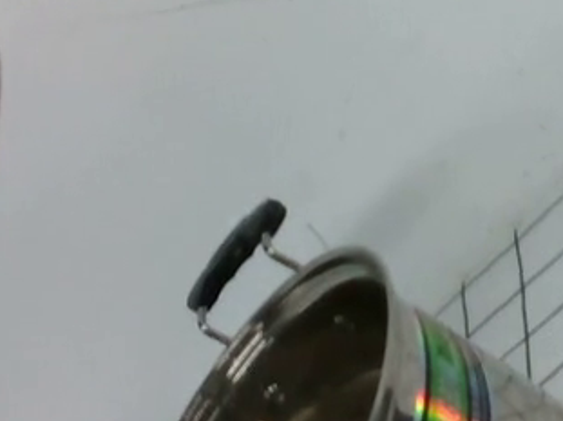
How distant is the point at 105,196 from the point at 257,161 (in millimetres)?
92

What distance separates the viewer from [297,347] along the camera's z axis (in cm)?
54.2

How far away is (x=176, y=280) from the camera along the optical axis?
686mm

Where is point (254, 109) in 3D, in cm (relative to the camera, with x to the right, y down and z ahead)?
(-1.5, -5.6, 61.6)

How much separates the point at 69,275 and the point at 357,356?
230mm

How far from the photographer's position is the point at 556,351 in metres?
0.535

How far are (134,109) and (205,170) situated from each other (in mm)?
53

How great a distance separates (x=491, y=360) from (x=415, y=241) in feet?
0.699

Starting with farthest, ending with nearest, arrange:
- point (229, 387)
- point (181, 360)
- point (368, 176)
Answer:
point (181, 360) → point (368, 176) → point (229, 387)

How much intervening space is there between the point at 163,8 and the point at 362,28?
4.08 inches

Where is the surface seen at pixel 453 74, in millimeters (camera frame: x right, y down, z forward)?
(94, -74, 597)

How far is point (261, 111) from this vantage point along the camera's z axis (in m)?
0.616

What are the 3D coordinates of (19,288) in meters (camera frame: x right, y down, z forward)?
(-0.161, 0.049, 0.695)

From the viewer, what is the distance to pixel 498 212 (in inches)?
25.35

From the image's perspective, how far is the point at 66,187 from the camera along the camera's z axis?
2.137 ft

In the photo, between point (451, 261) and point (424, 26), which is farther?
point (451, 261)

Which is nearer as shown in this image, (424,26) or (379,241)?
(424,26)

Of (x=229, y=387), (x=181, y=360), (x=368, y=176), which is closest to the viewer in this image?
(x=229, y=387)

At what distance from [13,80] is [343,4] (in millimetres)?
182

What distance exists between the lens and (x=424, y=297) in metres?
0.684

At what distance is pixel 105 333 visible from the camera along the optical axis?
2.336 feet

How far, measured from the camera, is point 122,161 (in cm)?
64.0
